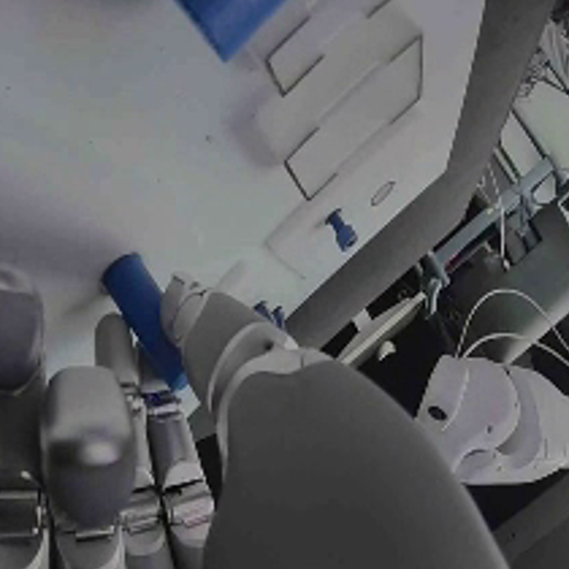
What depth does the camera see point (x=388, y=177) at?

25.8 cm

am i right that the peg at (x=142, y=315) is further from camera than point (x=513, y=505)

no

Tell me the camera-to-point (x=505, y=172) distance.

157.3 cm

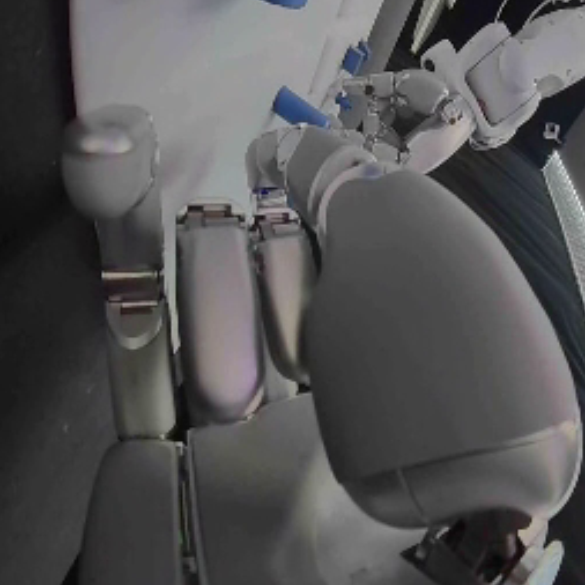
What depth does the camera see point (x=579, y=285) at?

156.1 cm

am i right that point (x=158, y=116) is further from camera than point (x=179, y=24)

yes

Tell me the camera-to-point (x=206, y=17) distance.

10.2 cm

